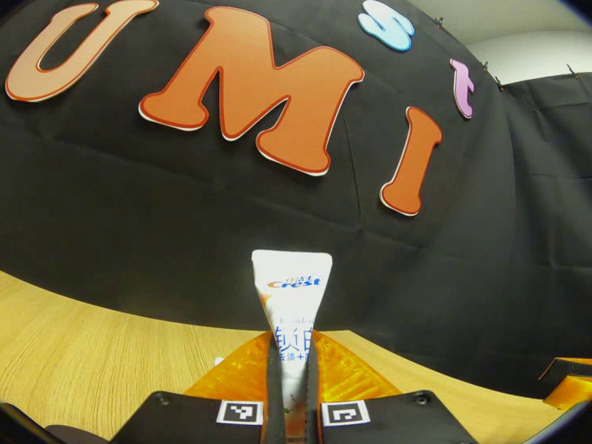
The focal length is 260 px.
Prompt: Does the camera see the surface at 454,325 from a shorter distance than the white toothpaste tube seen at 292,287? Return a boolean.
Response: False

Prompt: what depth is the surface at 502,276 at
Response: About 49.0cm.

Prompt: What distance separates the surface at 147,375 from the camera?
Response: About 27.4cm.

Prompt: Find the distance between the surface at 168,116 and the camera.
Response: About 34.1cm.

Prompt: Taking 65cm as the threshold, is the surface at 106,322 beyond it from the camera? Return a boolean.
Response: False

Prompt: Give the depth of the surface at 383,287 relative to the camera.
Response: About 61.7cm.

